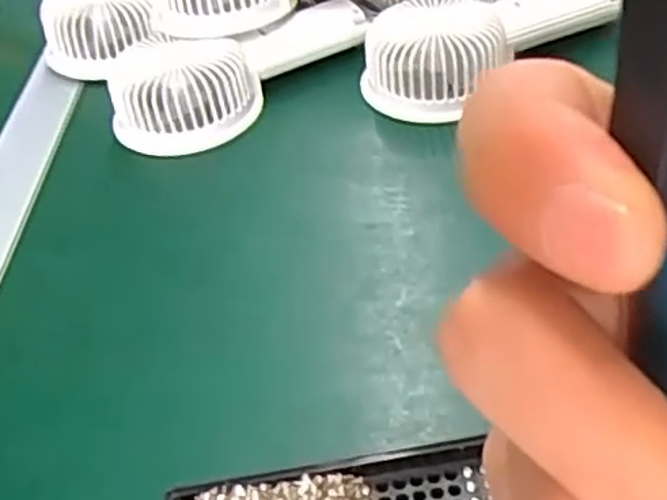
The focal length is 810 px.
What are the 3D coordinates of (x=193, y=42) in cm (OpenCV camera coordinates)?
(-8.2, -12.2, 48.0)

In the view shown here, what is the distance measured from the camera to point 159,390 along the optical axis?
0.34 m

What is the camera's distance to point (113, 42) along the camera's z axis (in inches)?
20.75

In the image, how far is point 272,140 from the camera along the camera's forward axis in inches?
18.49

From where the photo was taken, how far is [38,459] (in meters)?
0.32

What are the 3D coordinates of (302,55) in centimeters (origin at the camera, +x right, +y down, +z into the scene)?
(-1.9, -12.0, 49.8)

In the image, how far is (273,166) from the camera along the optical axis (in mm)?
452

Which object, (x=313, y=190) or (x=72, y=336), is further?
(x=313, y=190)

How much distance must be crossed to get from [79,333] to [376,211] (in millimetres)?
154

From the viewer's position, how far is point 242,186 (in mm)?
442

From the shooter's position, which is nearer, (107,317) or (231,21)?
(107,317)

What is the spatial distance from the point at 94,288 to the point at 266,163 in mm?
119

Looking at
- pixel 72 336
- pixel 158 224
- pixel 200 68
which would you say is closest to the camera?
pixel 72 336

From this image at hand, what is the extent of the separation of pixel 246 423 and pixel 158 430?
35 millimetres

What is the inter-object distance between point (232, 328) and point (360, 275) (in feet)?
0.21

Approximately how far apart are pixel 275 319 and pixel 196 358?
0.04 meters

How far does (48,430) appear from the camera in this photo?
0.33 m

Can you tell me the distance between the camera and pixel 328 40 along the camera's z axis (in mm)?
504

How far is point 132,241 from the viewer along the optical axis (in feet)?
1.37

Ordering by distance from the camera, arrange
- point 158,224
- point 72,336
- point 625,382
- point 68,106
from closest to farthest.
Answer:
point 625,382, point 72,336, point 158,224, point 68,106

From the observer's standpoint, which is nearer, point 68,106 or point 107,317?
point 107,317

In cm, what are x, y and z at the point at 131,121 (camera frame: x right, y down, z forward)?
(-11.5, -7.3, 46.3)

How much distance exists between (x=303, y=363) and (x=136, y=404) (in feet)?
0.23
